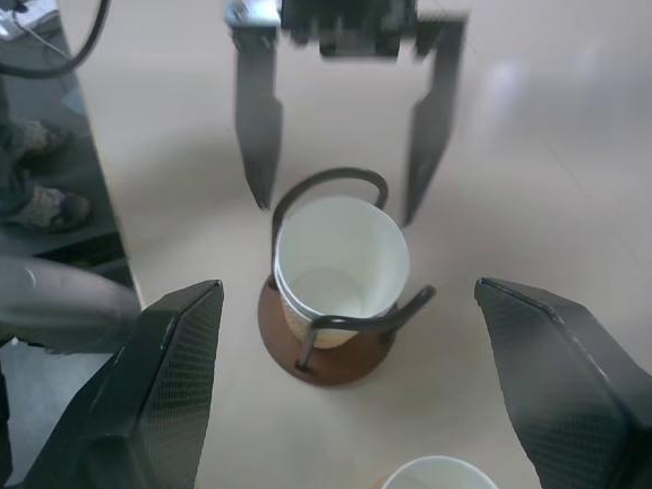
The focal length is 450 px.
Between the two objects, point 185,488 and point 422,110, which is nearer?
point 185,488

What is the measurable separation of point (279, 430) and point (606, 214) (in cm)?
34.4

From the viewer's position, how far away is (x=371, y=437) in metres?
0.303

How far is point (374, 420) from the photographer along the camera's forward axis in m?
0.307

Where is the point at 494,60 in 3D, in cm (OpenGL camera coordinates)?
(17.5, 19.2, -47.3)

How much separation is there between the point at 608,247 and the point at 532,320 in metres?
0.380

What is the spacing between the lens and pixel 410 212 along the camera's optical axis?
0.205m

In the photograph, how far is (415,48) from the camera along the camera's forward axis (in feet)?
0.617

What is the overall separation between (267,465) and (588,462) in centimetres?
26.1

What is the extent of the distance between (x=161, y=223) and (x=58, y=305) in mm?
177

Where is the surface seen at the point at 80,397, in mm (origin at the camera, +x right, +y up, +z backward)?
(-35, -22, -61)

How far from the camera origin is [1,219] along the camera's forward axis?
3.368ft

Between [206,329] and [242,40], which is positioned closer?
[206,329]

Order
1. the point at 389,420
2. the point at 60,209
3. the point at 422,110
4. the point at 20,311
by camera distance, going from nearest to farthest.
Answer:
the point at 422,110
the point at 389,420
the point at 20,311
the point at 60,209

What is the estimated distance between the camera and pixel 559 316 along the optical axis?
0.250 ft

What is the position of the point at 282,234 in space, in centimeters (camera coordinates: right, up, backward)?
(-2.5, 0.5, -25.2)

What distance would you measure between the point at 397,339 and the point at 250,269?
0.123 metres

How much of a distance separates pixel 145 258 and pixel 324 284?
0.462ft

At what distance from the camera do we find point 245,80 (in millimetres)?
193

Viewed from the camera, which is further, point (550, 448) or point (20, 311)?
point (20, 311)

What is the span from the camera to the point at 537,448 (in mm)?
78

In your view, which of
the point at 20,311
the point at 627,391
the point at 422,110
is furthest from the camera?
the point at 20,311

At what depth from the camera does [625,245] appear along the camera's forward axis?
40.1cm
